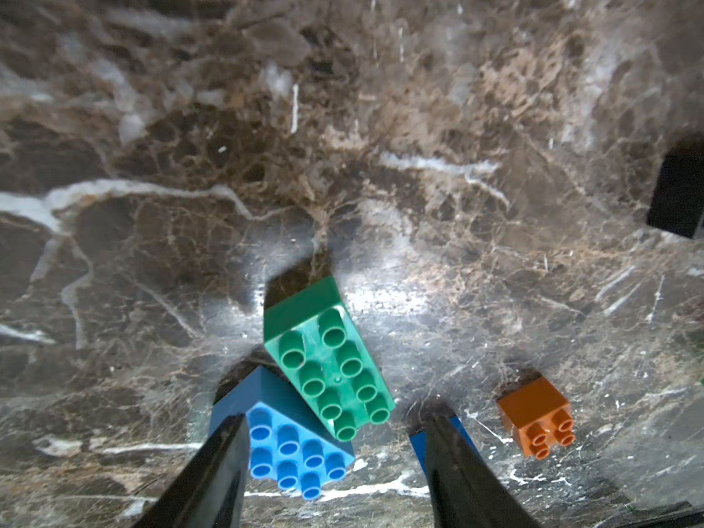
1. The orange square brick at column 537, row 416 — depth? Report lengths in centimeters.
Approximately 17.3 centimeters
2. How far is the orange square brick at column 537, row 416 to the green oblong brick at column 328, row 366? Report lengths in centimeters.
Approximately 13.6 centimeters
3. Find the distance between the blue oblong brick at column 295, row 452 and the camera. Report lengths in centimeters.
Approximately 12.3 centimeters
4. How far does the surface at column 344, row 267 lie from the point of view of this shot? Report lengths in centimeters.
Approximately 12.0 centimeters
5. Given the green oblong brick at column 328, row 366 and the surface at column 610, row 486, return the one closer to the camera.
The green oblong brick at column 328, row 366
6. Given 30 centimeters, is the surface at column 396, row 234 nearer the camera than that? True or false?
True
